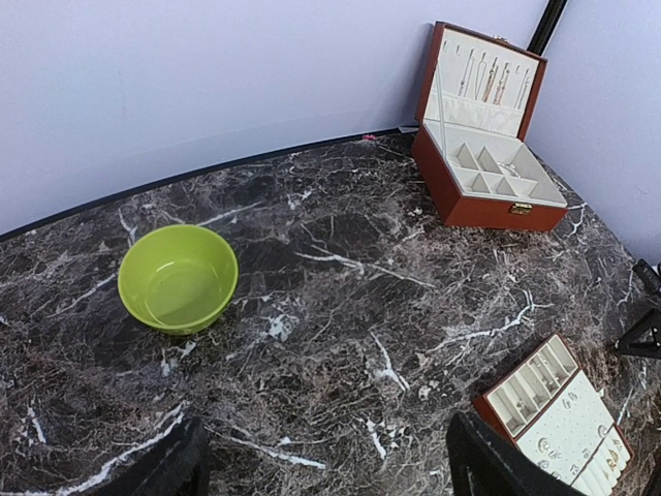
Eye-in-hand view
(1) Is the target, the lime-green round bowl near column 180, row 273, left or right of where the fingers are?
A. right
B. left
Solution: B.
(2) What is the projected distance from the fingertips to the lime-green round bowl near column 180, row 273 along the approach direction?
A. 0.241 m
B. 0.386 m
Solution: A.
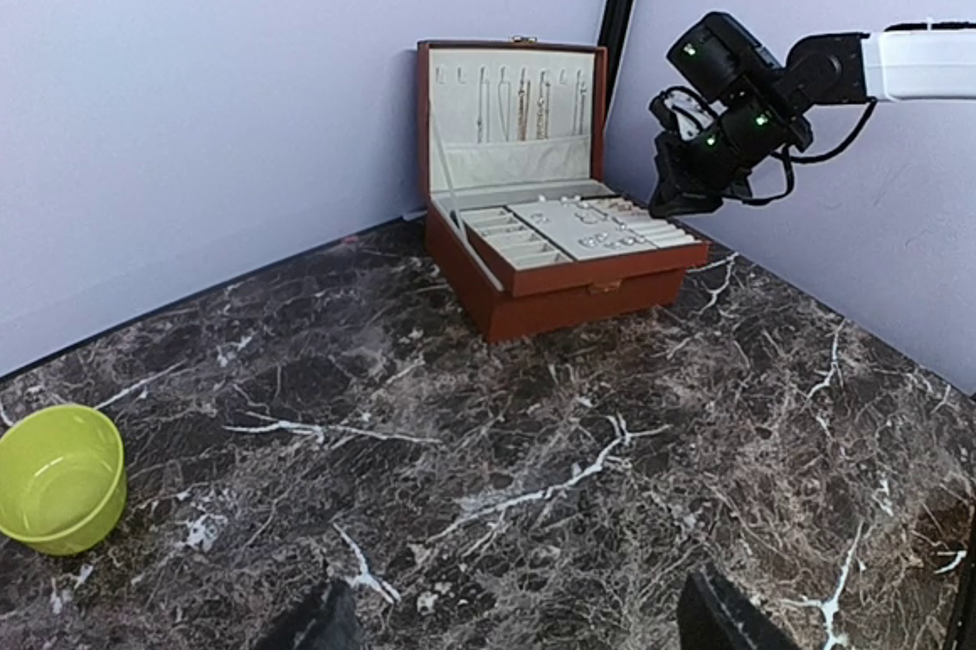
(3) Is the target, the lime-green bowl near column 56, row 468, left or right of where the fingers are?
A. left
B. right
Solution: A.
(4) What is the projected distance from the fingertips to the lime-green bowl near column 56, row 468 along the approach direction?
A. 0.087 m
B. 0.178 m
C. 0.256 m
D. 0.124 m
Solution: B.
